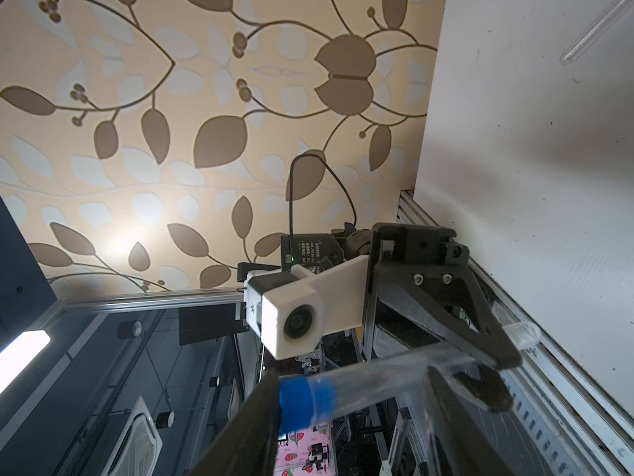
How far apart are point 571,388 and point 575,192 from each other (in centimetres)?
20.1

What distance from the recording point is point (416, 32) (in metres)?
0.55

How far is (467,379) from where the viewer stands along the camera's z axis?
0.417ft

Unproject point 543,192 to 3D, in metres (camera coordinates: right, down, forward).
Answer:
(0.269, -0.050, 0.288)

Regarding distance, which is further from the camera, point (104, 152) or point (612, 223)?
point (104, 152)

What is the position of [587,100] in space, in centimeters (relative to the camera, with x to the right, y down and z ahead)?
(27.0, -12.9, 23.4)

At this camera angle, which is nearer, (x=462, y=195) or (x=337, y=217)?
(x=462, y=195)

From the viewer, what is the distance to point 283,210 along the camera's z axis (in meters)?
0.72

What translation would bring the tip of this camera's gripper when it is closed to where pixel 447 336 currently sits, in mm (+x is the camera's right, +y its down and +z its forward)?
(55, -2, 35)

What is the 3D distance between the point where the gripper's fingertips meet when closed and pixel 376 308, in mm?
88

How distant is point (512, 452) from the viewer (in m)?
0.36

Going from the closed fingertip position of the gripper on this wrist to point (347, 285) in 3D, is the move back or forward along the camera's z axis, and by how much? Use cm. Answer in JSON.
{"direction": "forward", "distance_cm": 9.8}

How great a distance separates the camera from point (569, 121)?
25.3cm

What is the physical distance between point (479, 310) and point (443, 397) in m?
0.09

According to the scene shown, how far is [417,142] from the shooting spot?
0.65 meters

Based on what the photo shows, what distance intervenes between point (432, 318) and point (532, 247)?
0.27 m

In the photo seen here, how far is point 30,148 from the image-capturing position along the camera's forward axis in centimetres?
62.9

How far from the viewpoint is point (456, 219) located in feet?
1.51

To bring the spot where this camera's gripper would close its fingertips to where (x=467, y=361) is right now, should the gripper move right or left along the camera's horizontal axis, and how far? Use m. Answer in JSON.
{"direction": "right", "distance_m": 0.062}

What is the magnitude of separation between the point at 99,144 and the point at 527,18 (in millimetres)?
798

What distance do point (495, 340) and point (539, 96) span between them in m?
0.31

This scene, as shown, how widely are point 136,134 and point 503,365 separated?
0.74m

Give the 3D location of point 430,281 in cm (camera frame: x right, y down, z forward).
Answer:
(7.5, 2.6, 16.7)

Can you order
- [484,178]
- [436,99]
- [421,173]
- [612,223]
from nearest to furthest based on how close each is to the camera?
[612,223], [484,178], [436,99], [421,173]

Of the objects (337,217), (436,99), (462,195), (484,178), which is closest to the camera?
(484,178)

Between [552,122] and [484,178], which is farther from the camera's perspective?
[484,178]

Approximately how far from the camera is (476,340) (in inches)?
4.86
